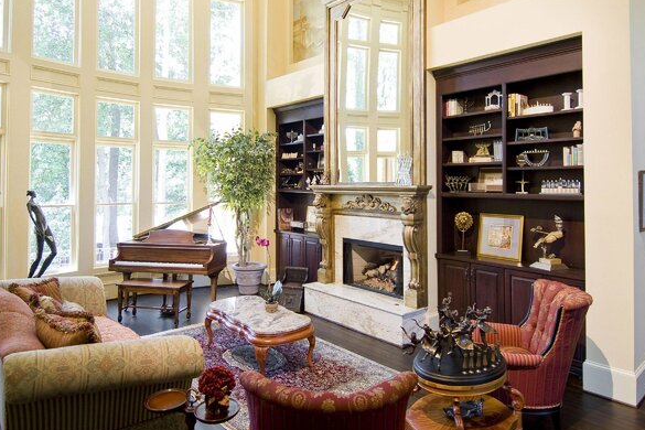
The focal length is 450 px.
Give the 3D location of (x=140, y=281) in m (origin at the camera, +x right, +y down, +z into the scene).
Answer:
(-2.41, 0.88, 5.90)

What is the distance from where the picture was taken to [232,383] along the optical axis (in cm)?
234

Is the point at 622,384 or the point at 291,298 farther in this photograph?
the point at 291,298

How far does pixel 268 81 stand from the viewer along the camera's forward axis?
789 centimetres

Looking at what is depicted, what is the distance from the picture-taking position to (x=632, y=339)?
349cm

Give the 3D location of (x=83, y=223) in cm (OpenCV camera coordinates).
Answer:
(-359, 12, 671)

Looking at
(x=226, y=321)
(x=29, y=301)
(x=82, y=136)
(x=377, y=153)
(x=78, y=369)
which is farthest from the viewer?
(x=82, y=136)

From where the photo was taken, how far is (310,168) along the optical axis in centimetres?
728

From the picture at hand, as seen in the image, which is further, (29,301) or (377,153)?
(377,153)

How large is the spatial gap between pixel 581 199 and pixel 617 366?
142cm

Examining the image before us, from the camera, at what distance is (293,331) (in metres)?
3.99

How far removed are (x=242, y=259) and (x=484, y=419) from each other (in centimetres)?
542

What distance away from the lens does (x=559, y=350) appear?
2.95m

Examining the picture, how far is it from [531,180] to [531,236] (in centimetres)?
59

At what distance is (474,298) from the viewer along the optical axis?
484 cm

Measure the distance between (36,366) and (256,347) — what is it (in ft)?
6.21

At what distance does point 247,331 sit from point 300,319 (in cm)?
50

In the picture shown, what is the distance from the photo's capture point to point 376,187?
214 inches

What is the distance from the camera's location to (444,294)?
5156mm

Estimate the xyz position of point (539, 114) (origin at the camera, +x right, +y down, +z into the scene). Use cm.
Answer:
(210, -98, 433)

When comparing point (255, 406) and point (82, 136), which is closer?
point (255, 406)

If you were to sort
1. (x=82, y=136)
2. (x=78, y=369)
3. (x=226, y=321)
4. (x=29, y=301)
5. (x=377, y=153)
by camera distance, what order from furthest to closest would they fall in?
(x=82, y=136)
(x=377, y=153)
(x=226, y=321)
(x=29, y=301)
(x=78, y=369)

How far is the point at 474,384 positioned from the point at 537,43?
127 inches
